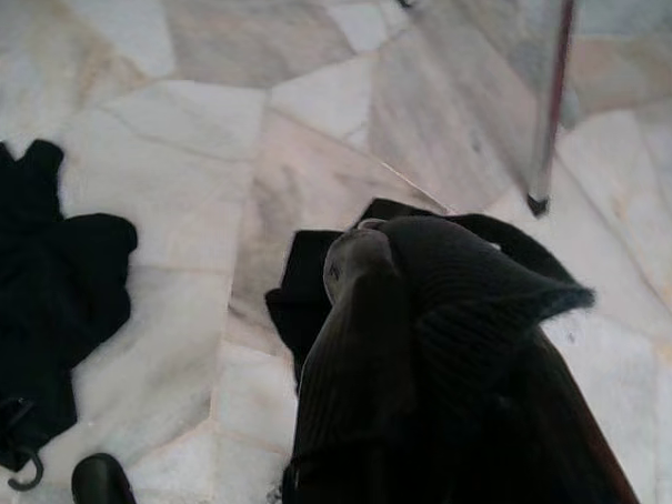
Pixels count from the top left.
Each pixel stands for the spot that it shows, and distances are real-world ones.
Between the spot at pixel (122, 90) and the spot at pixel (588, 229), the distance is seventy-nine centimetres.
The extra depth of the spot at pixel (160, 74) over the spot at pixel (30, 341) is fourteen centimetres.
From the lens, the spot at pixel (654, 326) is about sixty-eight centimetres away.
